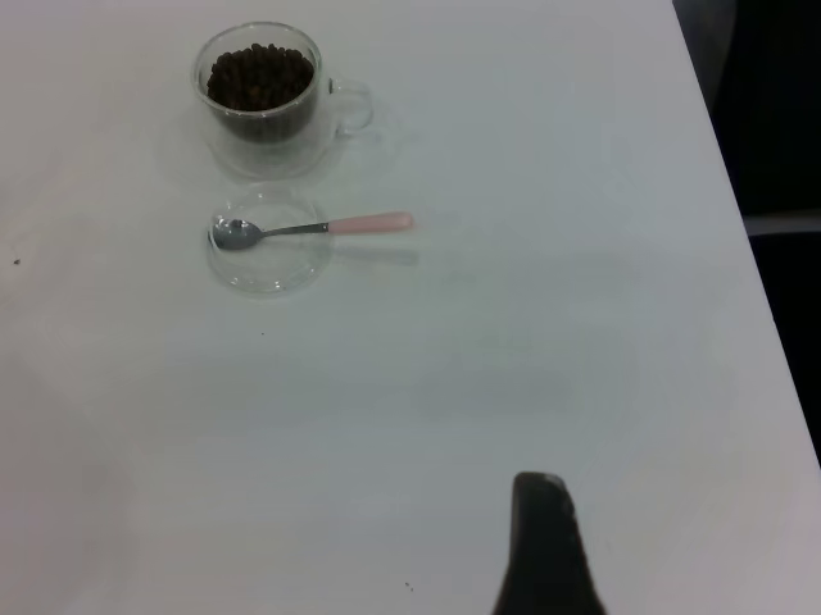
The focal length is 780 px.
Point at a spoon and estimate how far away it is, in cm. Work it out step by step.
Pixel: (232, 233)
Edges: (212, 235), (410, 227)
Span in the image = sqrt((410 - 212)^2 + (235 - 227)^2) = 198 px
Physical span: about 14.0 cm
Depth = focal length * physical span / span in the image = 780 * 14.0 / 198 = 55.2 cm
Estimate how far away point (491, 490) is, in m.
0.465
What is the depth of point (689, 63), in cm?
63.0
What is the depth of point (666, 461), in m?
0.474
